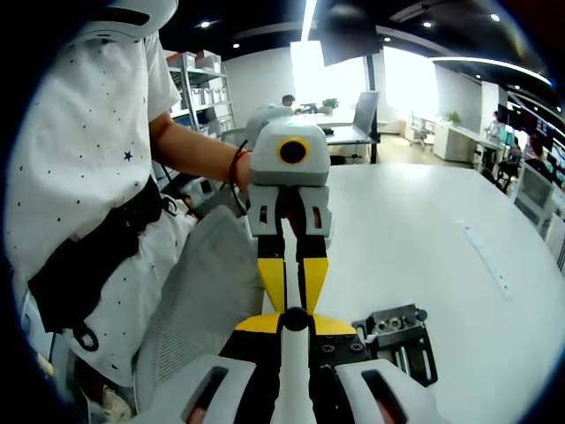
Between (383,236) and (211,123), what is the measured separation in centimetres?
291.9

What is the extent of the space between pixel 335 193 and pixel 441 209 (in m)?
0.384

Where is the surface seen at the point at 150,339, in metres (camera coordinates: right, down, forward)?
(-0.183, 0.149, 0.156)

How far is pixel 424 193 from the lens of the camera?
568mm

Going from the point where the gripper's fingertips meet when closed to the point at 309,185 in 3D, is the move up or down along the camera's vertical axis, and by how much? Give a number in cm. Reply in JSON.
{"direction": "up", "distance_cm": 10.2}

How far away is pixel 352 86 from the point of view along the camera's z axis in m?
3.152

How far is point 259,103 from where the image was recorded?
141.23 inches

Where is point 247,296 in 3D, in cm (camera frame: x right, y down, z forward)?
(-8.9, 14.4, 35.2)

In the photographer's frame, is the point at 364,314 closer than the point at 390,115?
Yes

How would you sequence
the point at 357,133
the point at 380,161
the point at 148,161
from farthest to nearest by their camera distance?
1. the point at 380,161
2. the point at 357,133
3. the point at 148,161

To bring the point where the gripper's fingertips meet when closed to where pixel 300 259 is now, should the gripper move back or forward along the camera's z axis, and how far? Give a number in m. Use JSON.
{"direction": "forward", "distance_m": 0.025}

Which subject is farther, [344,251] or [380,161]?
[380,161]

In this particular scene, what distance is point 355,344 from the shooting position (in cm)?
6.8

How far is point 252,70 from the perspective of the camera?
3.089 metres

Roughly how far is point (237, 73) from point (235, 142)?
341.5 centimetres

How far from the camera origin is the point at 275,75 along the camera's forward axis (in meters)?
3.170

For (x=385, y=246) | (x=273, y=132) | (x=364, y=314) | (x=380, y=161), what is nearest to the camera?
(x=273, y=132)

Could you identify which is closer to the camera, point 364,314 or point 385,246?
point 364,314

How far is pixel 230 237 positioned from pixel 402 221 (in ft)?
1.477

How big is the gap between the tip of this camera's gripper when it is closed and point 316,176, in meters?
0.122

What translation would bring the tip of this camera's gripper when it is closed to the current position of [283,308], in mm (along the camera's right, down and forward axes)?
(-10, 0, 4)

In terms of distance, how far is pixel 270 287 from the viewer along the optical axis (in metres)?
0.135

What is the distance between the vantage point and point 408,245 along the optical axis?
39.9 cm

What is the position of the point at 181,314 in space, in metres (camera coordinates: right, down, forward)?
(-0.168, 0.137, 0.226)

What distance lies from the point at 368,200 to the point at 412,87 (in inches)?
188.22

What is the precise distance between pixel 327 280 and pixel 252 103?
174.71 inches

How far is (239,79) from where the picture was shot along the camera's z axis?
3.224m
